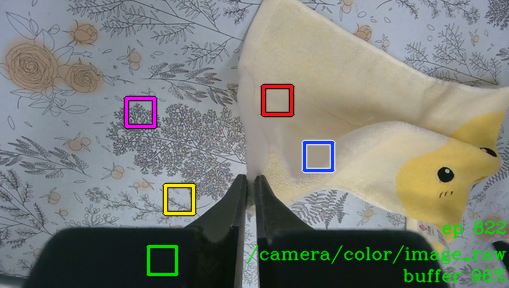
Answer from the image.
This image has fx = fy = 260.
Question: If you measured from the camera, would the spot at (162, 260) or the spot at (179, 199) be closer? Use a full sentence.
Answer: Looking at the spot at (162, 260) and the spot at (179, 199), the camera sits closer to the spot at (162, 260).

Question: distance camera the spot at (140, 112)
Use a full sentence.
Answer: Measured from the camera, the spot at (140, 112) is 25.6 cm away.

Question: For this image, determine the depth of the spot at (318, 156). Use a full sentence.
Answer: The spot at (318, 156) is at a depth of 27.5 cm.

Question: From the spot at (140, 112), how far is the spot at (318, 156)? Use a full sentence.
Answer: The distance separating the spot at (140, 112) and the spot at (318, 156) is roughly 18.7 cm.

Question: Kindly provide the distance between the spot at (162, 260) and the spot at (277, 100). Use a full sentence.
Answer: The direct distance between the spot at (162, 260) and the spot at (277, 100) works out to 25.5 cm.

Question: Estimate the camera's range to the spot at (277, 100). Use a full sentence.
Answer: The spot at (277, 100) is at a depth of 27.6 cm.

